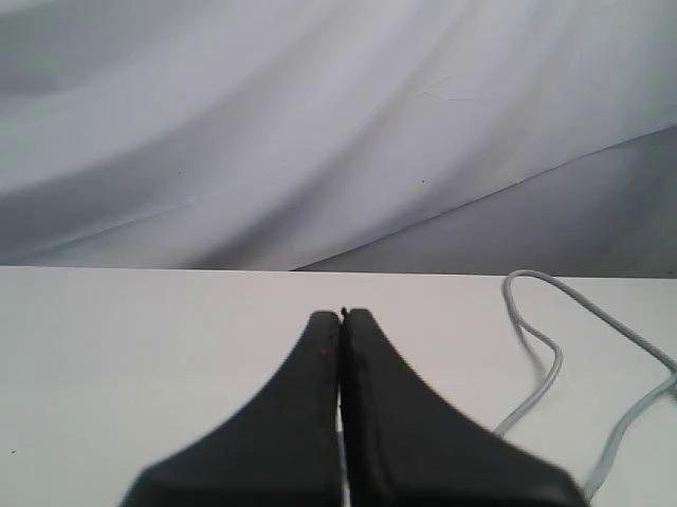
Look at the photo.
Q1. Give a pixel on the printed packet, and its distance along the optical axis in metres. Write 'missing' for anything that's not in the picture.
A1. missing

Q2. draped grey cloth visible? Return a boolean.
A2. true

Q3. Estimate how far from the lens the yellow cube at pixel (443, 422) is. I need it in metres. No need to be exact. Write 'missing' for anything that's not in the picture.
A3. missing

Q4. what is distance of point (15, 98) to the camera
I need it in metres. No need to be exact.
A4. 0.78 m

